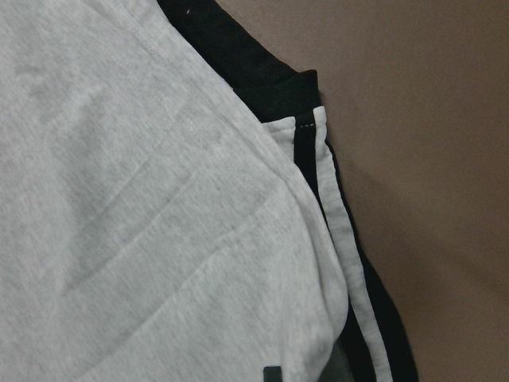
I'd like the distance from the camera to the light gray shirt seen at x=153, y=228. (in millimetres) 208 mm.
